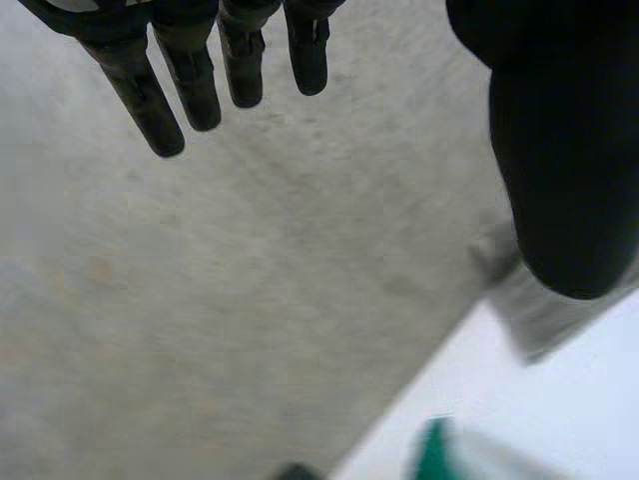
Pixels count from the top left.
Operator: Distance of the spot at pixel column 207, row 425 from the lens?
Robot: Around 20.0 inches.
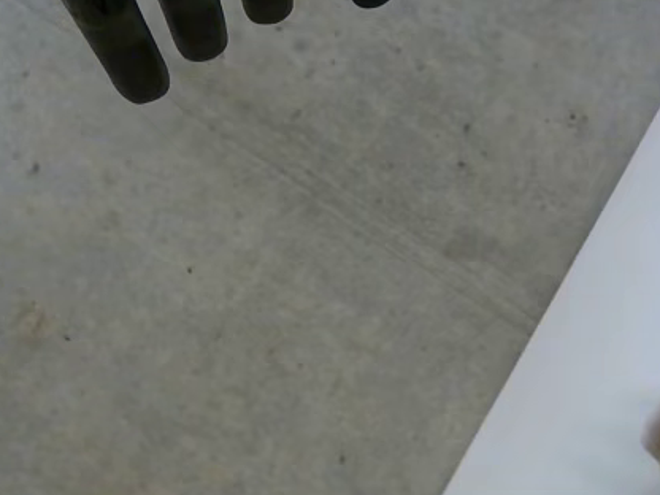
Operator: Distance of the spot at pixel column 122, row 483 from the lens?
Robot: Around 22.8 inches.
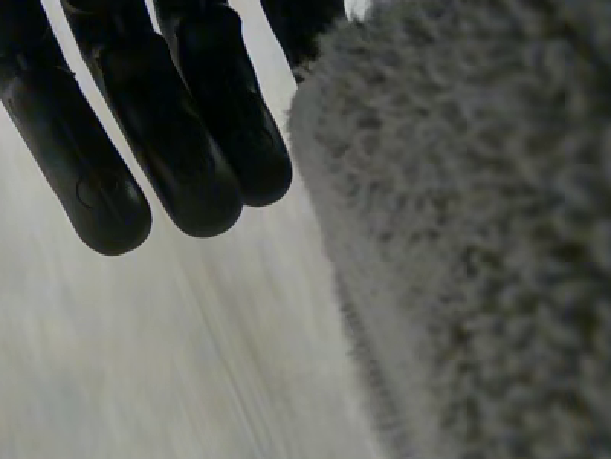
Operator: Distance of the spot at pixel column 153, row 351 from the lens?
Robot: Around 24.5 inches.
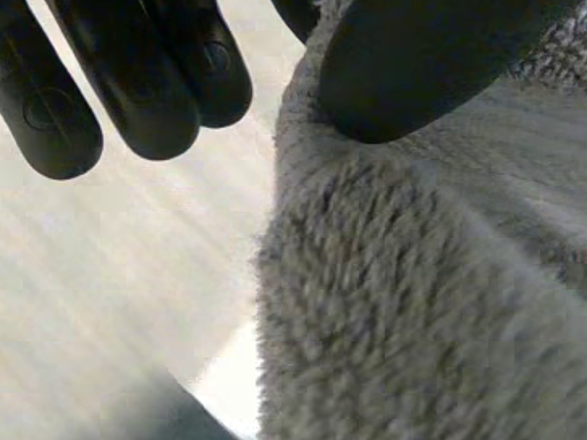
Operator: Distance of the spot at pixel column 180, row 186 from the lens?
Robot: Around 22.5 inches.
